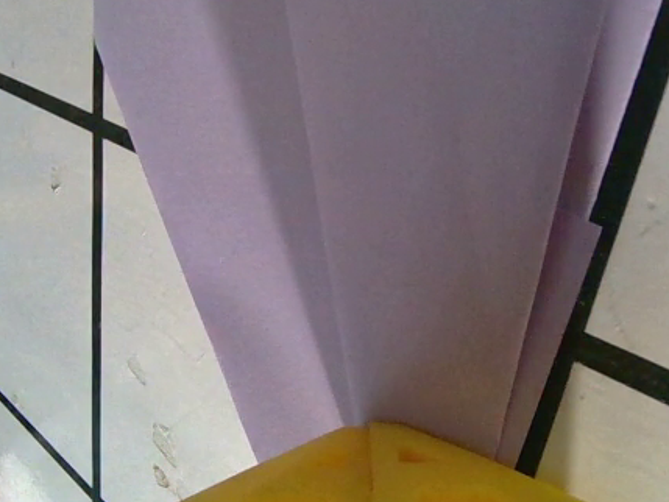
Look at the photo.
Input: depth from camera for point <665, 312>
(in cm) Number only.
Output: 6.3
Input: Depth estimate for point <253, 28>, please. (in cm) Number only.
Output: 9.0
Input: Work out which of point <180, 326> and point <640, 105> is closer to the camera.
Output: point <640, 105>
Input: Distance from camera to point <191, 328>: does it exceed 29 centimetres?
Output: no
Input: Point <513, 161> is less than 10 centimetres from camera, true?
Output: yes
